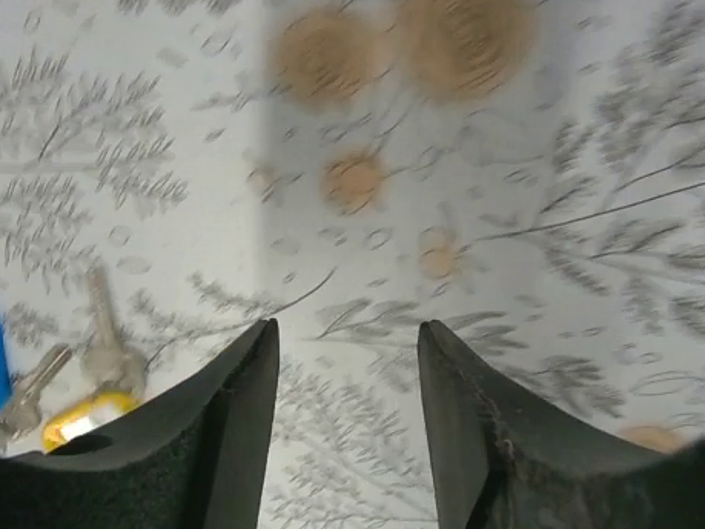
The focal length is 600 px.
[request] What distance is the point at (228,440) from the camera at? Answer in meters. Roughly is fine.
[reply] 0.09
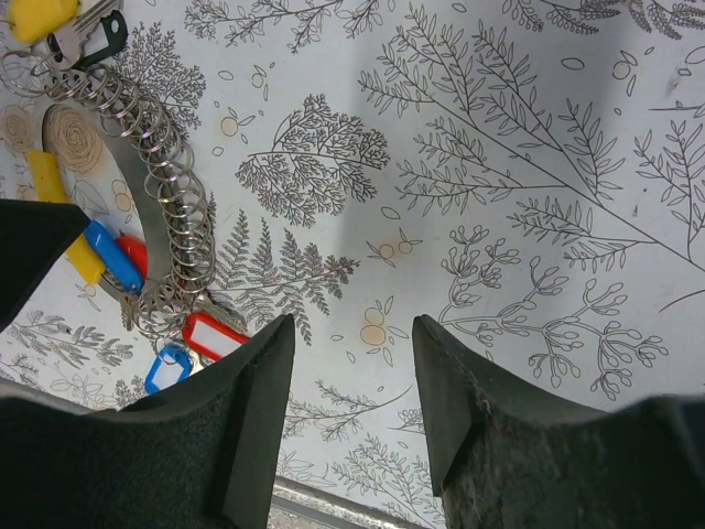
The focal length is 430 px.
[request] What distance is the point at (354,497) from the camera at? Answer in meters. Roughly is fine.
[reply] 0.25
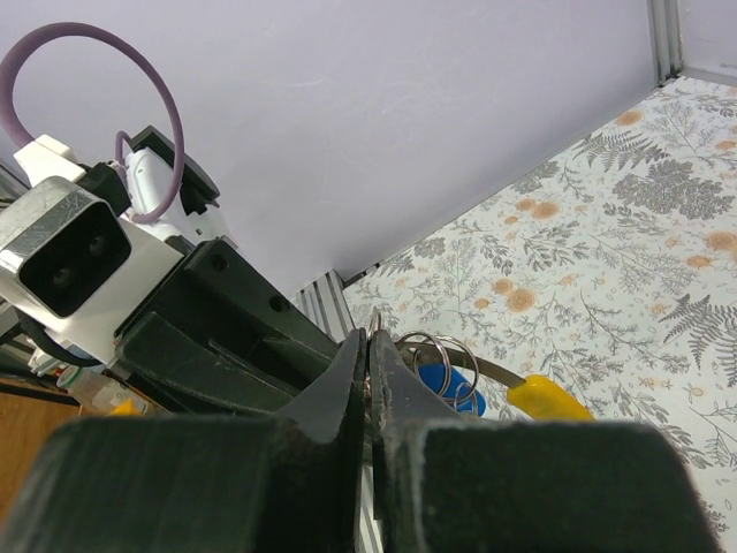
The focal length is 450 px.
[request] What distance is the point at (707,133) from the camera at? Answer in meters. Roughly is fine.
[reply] 0.65
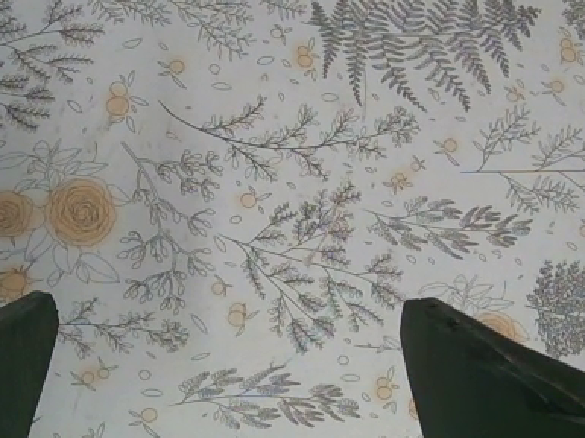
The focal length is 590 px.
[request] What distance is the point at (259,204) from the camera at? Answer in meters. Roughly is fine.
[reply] 0.35
